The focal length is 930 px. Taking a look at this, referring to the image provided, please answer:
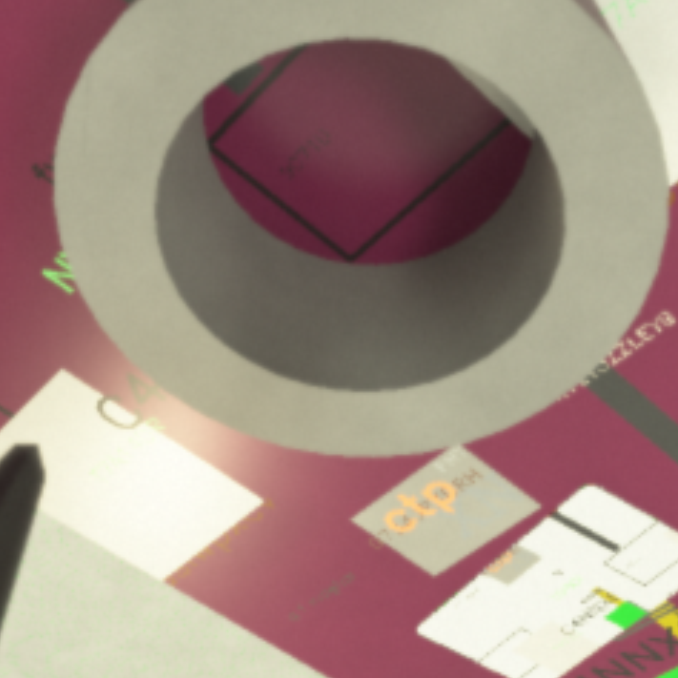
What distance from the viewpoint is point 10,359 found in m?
0.26

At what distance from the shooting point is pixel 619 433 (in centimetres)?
26.3

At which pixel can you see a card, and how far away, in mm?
(567, 587), 302 mm

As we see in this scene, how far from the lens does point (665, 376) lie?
0.25 metres

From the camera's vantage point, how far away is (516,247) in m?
0.20

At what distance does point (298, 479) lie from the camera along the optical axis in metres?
0.28
